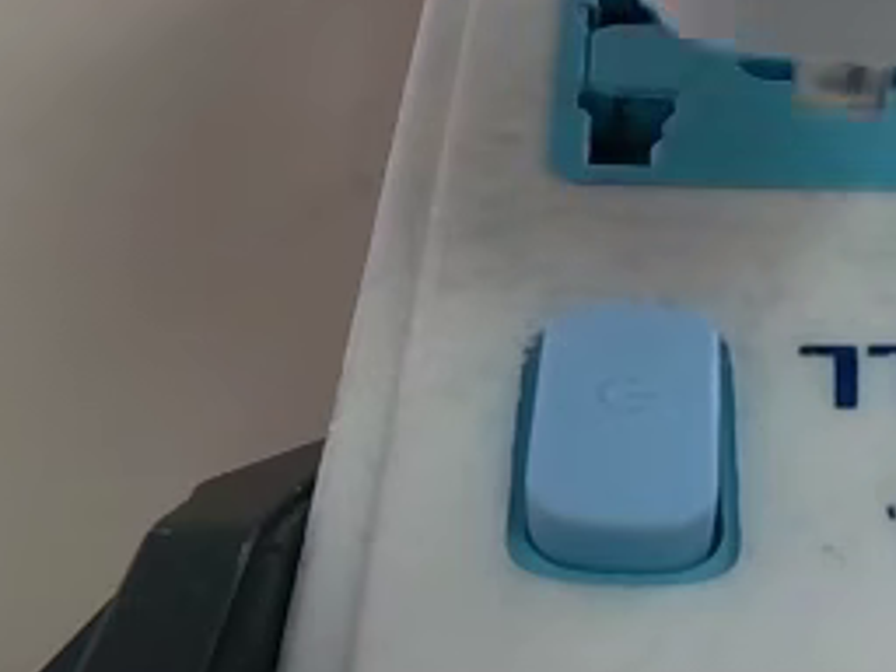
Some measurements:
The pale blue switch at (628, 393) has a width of 1.1cm.
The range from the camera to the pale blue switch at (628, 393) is 7.9cm.
